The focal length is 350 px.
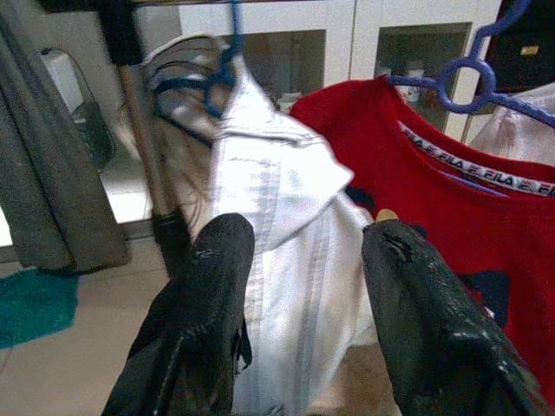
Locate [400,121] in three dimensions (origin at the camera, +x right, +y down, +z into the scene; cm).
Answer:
(10.1, -7.4, 29.8)

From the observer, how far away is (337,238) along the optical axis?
0.180 metres

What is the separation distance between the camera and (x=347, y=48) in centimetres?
79.9

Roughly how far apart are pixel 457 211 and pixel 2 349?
1.296 meters

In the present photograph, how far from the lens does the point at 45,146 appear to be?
2.942ft

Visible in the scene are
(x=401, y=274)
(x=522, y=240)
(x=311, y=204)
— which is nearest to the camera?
(x=401, y=274)

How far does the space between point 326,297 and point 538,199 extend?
196mm

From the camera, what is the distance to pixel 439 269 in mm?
70

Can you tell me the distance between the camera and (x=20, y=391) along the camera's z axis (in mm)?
933

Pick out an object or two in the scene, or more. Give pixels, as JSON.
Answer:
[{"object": "blue hanger", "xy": [205, 82]}, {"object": "purple hanger", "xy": [472, 79]}]

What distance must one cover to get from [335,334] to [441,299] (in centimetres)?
12.0

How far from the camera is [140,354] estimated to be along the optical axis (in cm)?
5.8

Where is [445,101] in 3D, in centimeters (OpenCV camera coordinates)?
(12.3, -8.0, 26.3)

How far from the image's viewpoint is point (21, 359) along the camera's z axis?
1.011 m

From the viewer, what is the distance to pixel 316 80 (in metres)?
0.852

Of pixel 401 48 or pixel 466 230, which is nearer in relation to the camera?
pixel 466 230

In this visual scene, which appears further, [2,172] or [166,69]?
[2,172]

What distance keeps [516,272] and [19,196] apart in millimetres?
1104
